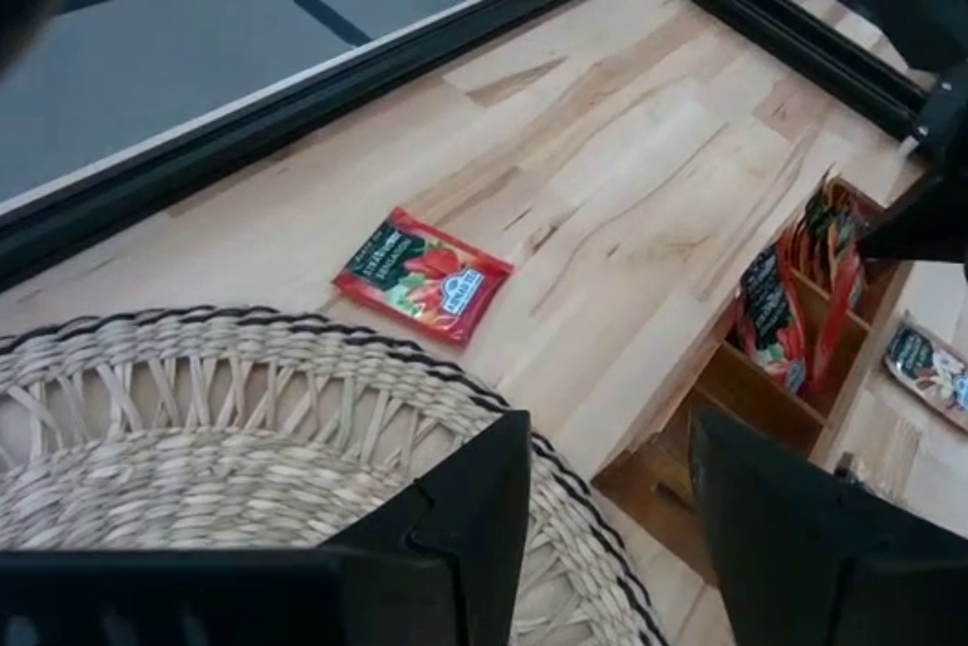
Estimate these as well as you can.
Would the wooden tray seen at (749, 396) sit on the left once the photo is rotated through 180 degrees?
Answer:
yes
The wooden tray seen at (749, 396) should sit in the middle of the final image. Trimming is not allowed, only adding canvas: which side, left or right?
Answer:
right
